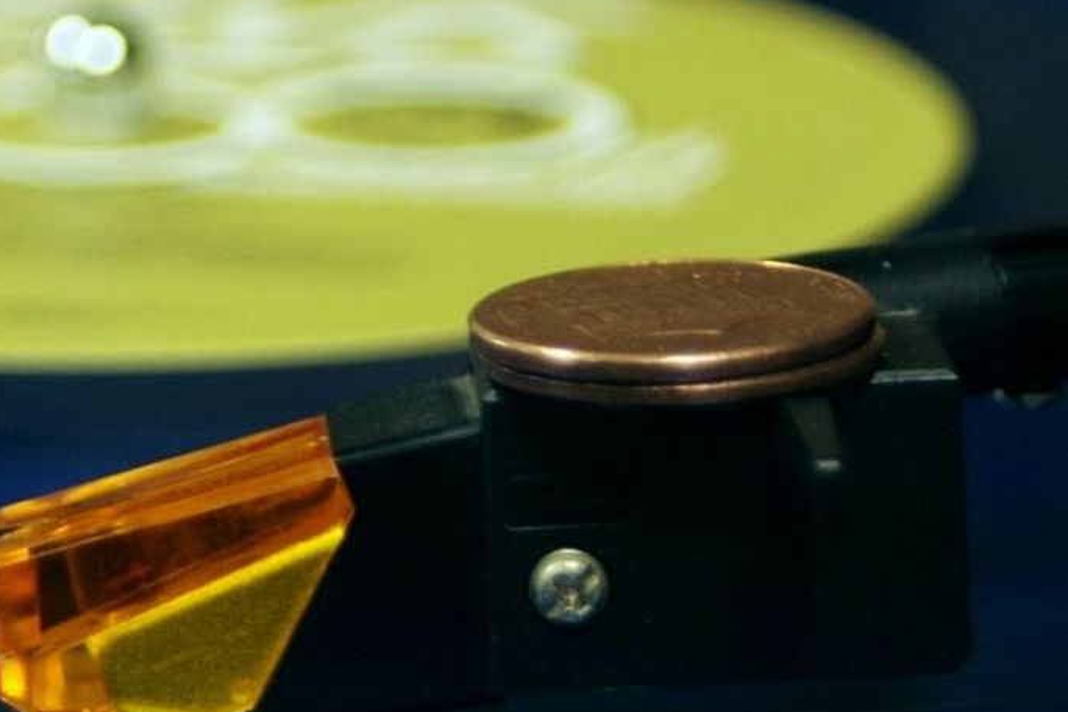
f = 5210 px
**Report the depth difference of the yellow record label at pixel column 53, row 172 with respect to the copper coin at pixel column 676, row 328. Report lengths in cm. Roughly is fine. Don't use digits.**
Ten centimetres

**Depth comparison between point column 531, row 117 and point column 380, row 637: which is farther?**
Point column 531, row 117

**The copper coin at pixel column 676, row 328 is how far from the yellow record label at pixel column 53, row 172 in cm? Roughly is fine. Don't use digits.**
Eleven centimetres

